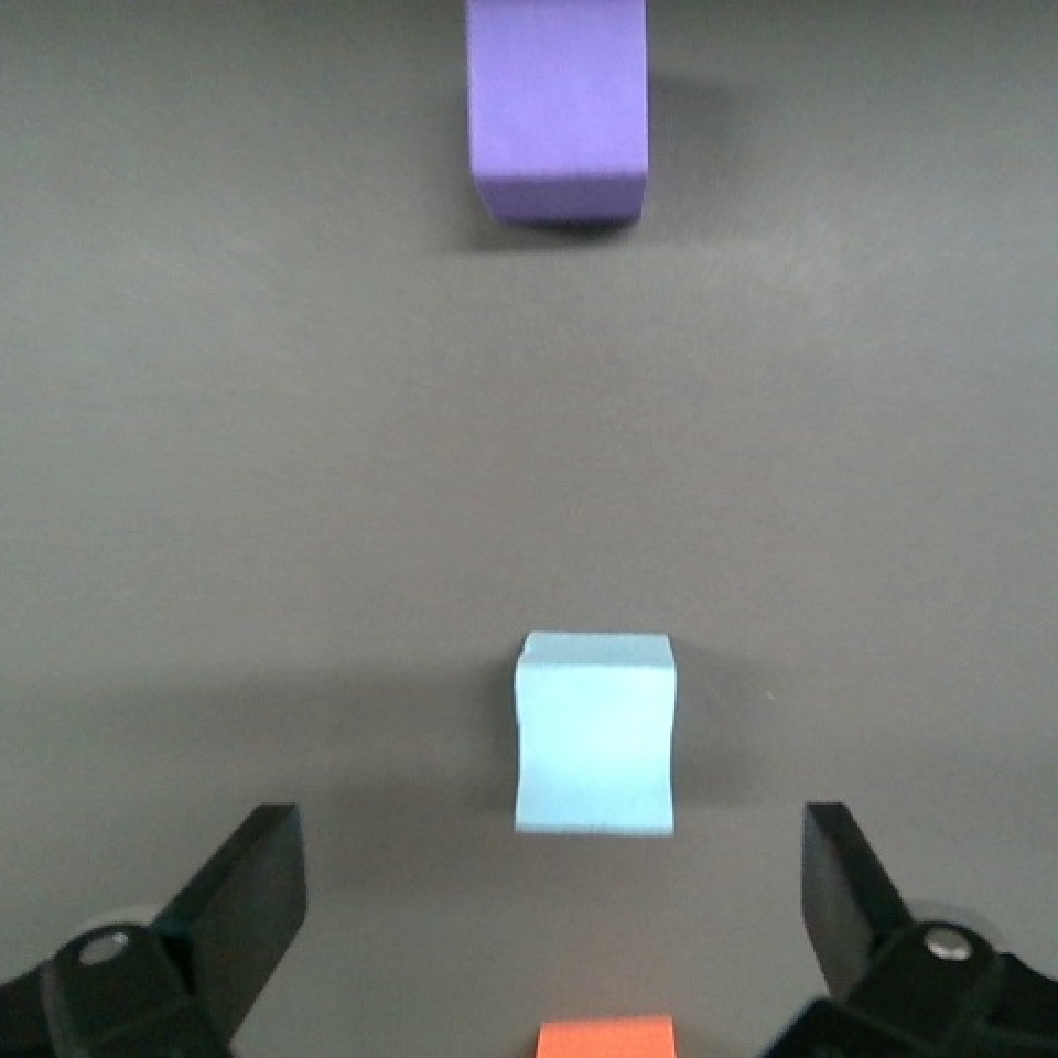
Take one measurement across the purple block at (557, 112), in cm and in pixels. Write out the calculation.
True span ≈ 6.2 cm
Endpoints: (468, 112), (646, 112)
Apparent span = 646 - 468 = 178 px
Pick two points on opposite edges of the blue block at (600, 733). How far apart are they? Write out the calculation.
True span ≈ 5.6 cm
Endpoints: (516, 733), (673, 733)
Apparent span = 673 - 516 = 157 px
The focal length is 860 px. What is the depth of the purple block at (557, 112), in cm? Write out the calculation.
Depth = focal length * true span / apparent span = 860 * 6.2 / 178 = 30.0 cm
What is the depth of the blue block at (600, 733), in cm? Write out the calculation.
Depth = focal length * true span / apparent span = 860 * 5.6 / 157 = 30.7 cm
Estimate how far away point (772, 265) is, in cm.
35.1
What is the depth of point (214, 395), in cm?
35.9
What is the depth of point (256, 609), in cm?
36.7
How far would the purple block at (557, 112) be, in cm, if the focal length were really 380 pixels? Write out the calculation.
Depth = focal length * true span / apparent span = 380 * 6.2 / 178 = 13.2 cm
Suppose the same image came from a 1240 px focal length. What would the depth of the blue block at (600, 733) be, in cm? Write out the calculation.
Depth = focal length * true span / apparent span = 1240 * 5.6 / 157 = 44.2 cm
